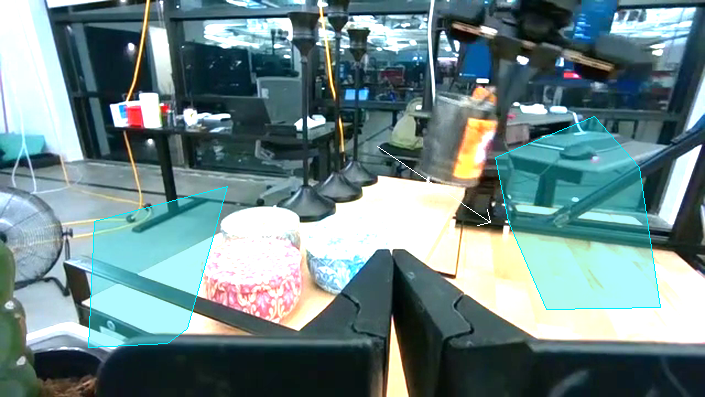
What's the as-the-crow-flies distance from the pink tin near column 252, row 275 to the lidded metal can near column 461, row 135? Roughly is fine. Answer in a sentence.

A string stretched from the pink tin near column 252, row 275 to the lidded metal can near column 461, row 135 would measure 1 ft.

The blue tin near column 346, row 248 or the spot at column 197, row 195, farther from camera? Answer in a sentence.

Looking at the blue tin near column 346, row 248 and the spot at column 197, row 195, the one further back is the spot at column 197, row 195.

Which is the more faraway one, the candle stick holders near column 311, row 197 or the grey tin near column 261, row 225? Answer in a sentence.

Comparing how far the candle stick holders near column 311, row 197 and the grey tin near column 261, row 225 are from the camera, the farther is the candle stick holders.

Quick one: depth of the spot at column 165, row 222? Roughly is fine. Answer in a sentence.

The distance from the camera to the spot at column 165, row 222 is 9 ft.

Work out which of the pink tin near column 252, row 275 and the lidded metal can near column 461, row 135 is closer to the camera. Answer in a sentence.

Of the two, the pink tin near column 252, row 275 and the lidded metal can near column 461, row 135, the one nearest the camera is the pink tin.

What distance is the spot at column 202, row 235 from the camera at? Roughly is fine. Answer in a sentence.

The camera sees the spot at column 202, row 235 at a depth of 8 ft.

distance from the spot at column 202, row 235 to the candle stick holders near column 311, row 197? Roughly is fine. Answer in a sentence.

As the crow flies, the spot at column 202, row 235 to the candle stick holders near column 311, row 197 is 8 ft.

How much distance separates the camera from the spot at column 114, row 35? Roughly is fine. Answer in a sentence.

From the lens, the spot at column 114, row 35 is about 12 ft away.

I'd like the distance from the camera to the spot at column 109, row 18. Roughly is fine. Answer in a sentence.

The camera sees the spot at column 109, row 18 at a depth of 12 ft.

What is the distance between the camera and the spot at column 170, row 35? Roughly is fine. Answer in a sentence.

Along the camera's viewing axis, the spot at column 170, row 35 is 12 ft out.

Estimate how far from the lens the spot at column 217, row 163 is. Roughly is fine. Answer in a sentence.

The estimated depth of the spot at column 217, row 163 from the camera is 12 ft.

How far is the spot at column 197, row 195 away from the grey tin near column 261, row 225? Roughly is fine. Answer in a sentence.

The real-world distance between the spot at column 197, row 195 and the grey tin near column 261, row 225 is approximately 11 ft.

